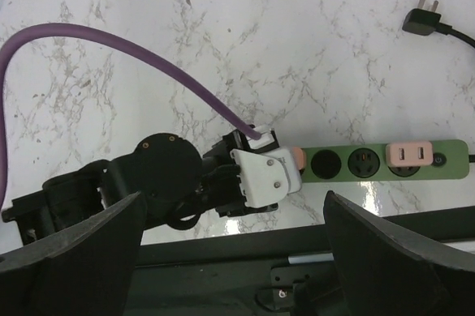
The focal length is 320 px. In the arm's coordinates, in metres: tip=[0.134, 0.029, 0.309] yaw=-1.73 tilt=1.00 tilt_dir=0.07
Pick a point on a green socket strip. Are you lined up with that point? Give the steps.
Green socket strip: pixel (452, 160)
Going straight down, the gripper lands at: (286, 193)
Error right in the picture ≈ 0.163 m
Error up in the picture ≈ 0.034 m
Picture right, in the arm's axes = (cos(yaw), sin(yaw)) = (cos(-1.73), sin(-1.73)) = (-0.159, -0.987)
Picture up, in the arm's axes = (-sin(yaw), cos(yaw)) = (0.987, -0.159)
Move = error right * picture right + error up * picture up = 0.163 * (-0.159, -0.987) + 0.034 * (0.987, -0.159) = (0.008, -0.166) m
Goal = tip + move = (0.134, 0.029) + (0.008, -0.166) = (0.142, -0.137) m
Distance to move = sqrt(0.008^2 + (-0.166)^2) = 0.166 m
Lined up (within 0.02 m)? 0.166 >= 0.02, so no
